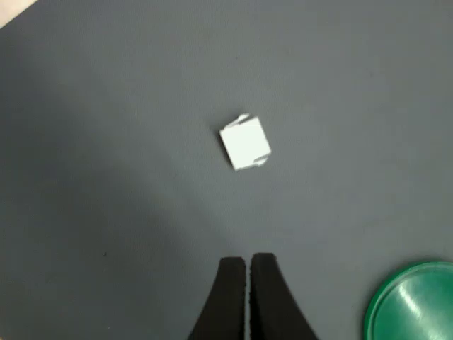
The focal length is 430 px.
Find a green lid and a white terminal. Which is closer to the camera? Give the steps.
Green lid: at (414, 304), depth ≈ 27.7 cm
White terminal: at (245, 142), depth ≈ 24.7 cm
Depths: 24.7 < 27.7
Closer: white terminal
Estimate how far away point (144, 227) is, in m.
0.25
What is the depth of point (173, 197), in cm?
25.2
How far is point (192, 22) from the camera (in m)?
0.24
